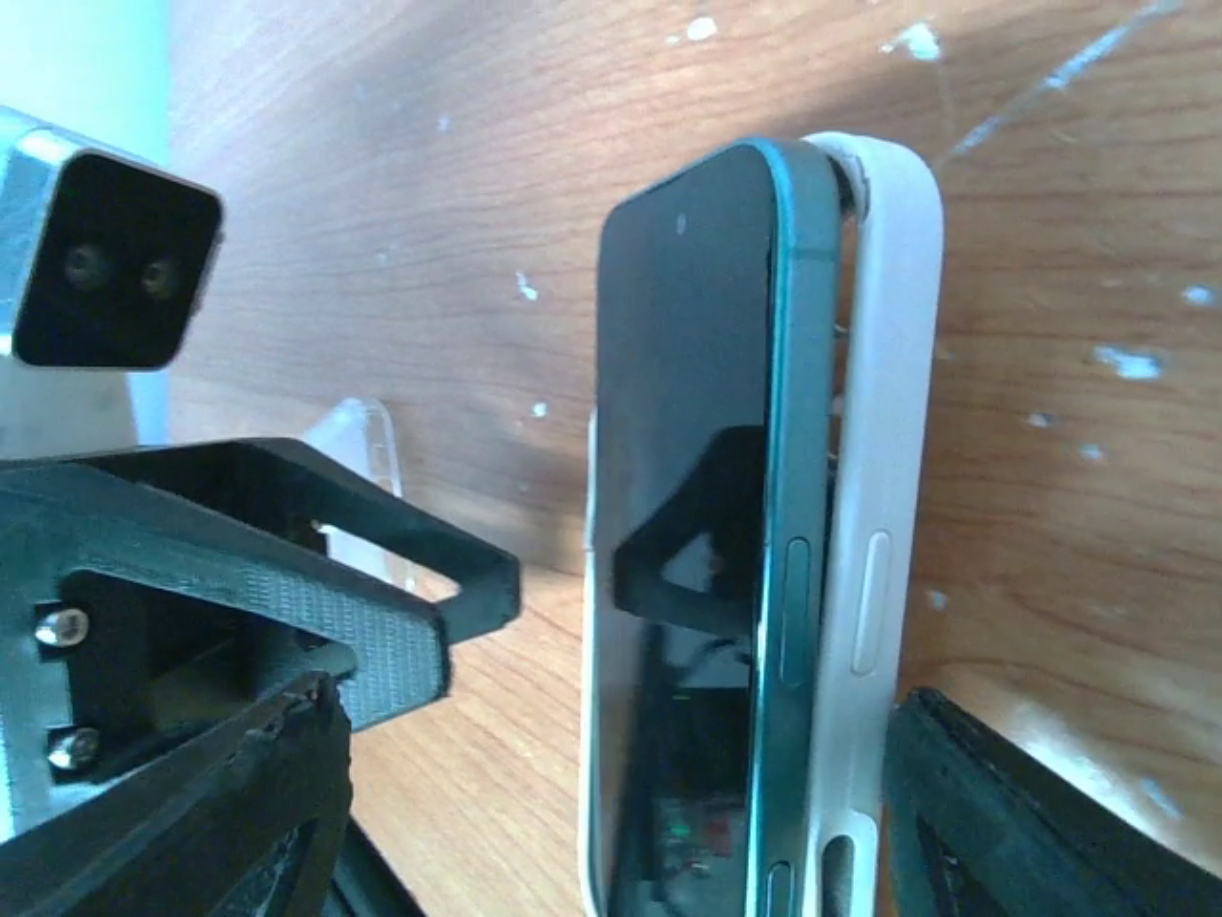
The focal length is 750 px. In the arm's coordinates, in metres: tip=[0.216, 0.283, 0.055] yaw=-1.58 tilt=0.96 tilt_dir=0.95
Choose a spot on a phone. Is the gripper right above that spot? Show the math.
Phone: pixel (718, 262)
Where the gripper would land: (694, 688)
Gap right in the image ~ 0.007 m
Gap up in the image ~ 0.058 m
Image right, in the arm's axes = (cos(yaw), sin(yaw)) = (cos(-1.58), sin(-1.58)) = (-0.009, -1.000)
Image up, in the arm's axes = (-sin(yaw), cos(yaw)) = (1.000, -0.009)
Move = gap right * image right + gap up * image up = 0.007 * (-0.009, -1.000) + 0.058 * (1.000, -0.009) = (0.058, -0.008) m
Target = tip + move = (0.216, 0.283) + (0.058, -0.008) = (0.274, 0.275) m
Distance to move = sqrt(0.058**2 + (-0.008)**2) = 0.059 m
Lined up (within 0.02 m)? 0.059 >= 0.02, so no
